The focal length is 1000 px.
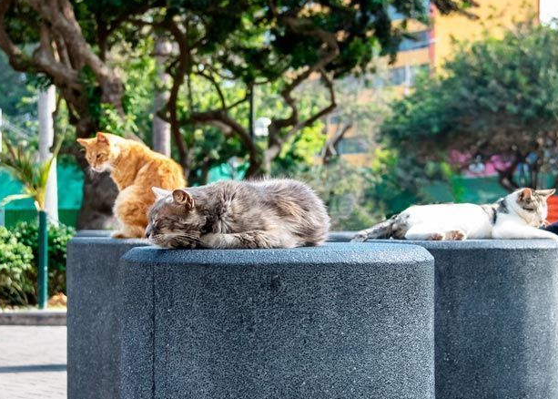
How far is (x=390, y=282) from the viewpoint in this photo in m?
3.22

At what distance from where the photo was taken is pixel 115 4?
60.4 feet

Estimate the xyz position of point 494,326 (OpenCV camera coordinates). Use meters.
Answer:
(1.02, 0.60, 4.74)

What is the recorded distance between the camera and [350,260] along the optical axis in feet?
10.4

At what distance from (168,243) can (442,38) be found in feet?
172

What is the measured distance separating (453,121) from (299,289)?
112ft

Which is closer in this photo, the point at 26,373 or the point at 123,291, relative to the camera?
the point at 123,291

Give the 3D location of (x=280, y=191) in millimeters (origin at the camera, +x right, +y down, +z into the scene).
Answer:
(7, -30, 3866)

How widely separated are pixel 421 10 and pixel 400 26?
1470mm

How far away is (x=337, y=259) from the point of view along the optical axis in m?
3.15

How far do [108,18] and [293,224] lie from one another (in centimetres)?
1712

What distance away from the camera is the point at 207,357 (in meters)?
3.11

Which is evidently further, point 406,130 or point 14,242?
point 406,130

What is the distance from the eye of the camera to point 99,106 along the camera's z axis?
1652cm

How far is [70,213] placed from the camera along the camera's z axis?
3389 cm

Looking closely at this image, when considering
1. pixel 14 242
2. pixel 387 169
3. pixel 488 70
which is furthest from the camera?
pixel 387 169

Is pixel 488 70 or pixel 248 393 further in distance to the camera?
pixel 488 70

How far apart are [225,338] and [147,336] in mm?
303

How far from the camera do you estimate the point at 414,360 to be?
328 centimetres

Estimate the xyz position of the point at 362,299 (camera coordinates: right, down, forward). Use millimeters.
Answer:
(263, 313, 3150)

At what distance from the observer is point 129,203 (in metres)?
5.68

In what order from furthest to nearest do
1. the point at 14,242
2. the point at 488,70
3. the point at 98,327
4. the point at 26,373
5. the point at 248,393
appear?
the point at 488,70
the point at 14,242
the point at 26,373
the point at 98,327
the point at 248,393

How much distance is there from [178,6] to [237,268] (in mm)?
16232
